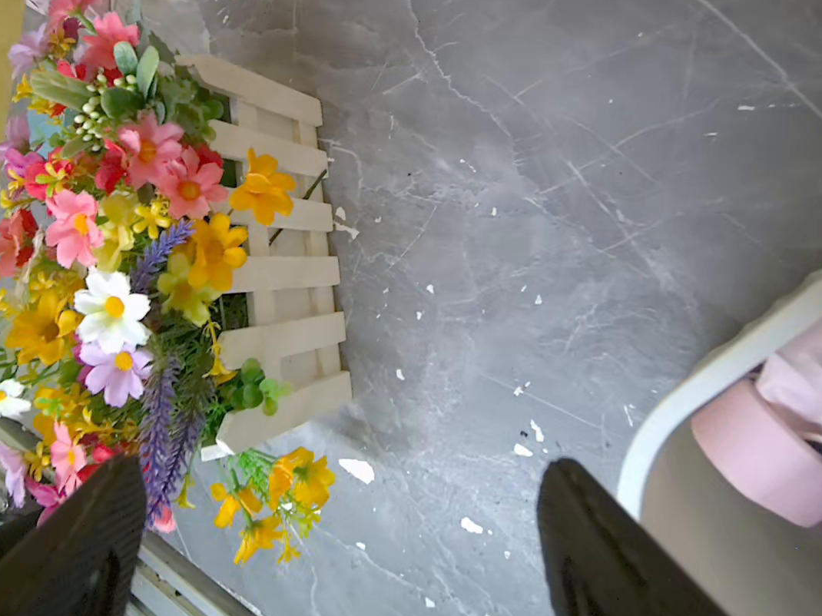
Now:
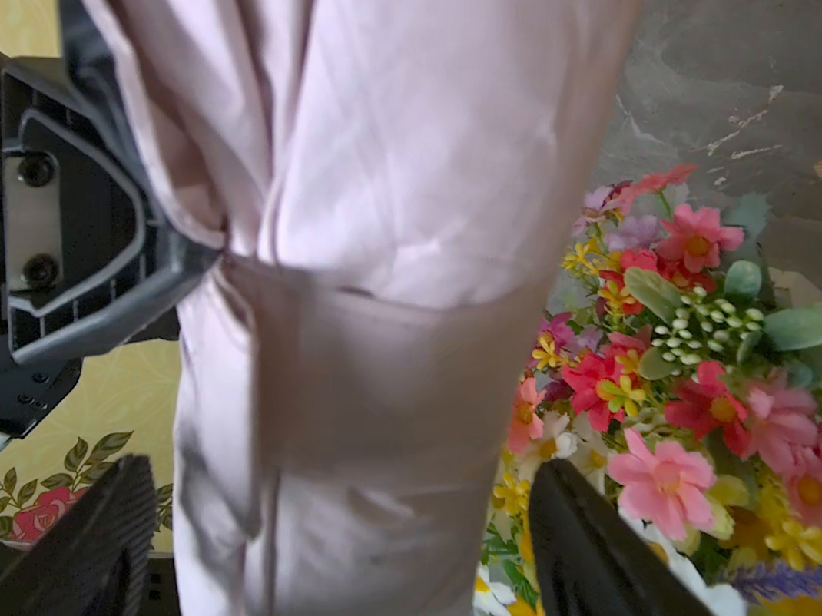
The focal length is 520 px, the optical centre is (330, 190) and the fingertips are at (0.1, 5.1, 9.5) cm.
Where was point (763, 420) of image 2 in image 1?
[140, 152]
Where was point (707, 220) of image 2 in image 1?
[112, 23]
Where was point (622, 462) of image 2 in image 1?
[54, 229]
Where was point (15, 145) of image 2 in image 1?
out of view
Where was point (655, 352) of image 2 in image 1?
[77, 138]
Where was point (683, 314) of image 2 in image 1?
[93, 100]
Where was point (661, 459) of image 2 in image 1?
[70, 210]
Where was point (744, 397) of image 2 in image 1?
[119, 139]
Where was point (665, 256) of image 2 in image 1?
[87, 63]
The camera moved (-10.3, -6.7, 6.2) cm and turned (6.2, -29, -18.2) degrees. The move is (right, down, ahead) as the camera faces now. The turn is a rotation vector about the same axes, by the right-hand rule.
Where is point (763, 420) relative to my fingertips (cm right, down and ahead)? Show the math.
Match in image 1: (140, 152)
Lens distortion: small
Without the rotation = (140, 152) rotated by (-6.2, 29, 18.2) degrees = (419, 196)
Parallax in x = 419 - 763 = -344 px
Pixels from centre = 419 - 330 = 89 px
Depth = (focal length · move right - pixels from centre · move ahead) / parallax = (520 · (-10.3) - 89 · 6.2) / (-344) = (-5356 - 551.8) / (-344) = -5907.8 / (-344) = 17.2 cm
Right of the camera ≈ 14.3 cm
Down from the camera ≈ 7.1 cm
From the fingertips = (right, down, depth) - fingertips = (14.3, 7.1, 17.2) - (0.1, 5.1, 9.5) = (14.2, 2.0, 7.7) cm
Between the fingers? no
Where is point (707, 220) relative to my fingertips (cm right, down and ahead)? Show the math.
Match in image 1: (112, 23)
Lens distortion: small
Without the rotation = (112, 23) rotated by (-6.2, 29, 18.2) degrees = (434, 76)
Parallax in x = 434 - 707 = -273 px
Pixels from centre = 434 - 330 = 104 px
Depth = (focal length · move right - pixels from centre · move ahead) / parallax = (520 · (-10.3) - 104 · 6.2) / (-273) = (-5356 - 644.8) / (-273) = -6000.8 / (-273) = 22.0 cm
Right of the camera = (x - centre x) · depth / focal length = (707 - 330) · 22.0 / 520 = 15.9 cm
Down from the camera = (y - centre y) · depth / focal length = (220 - 190) · 22.0 / 520 = 1.3 cm
From the fingertips = (right, down, depth) - fingertips = (15.9, 1.3, 22.0) - (0.1, 5.1, 9.5) = (15.8, -3.8, 12.5) cm
Between the fingers? no
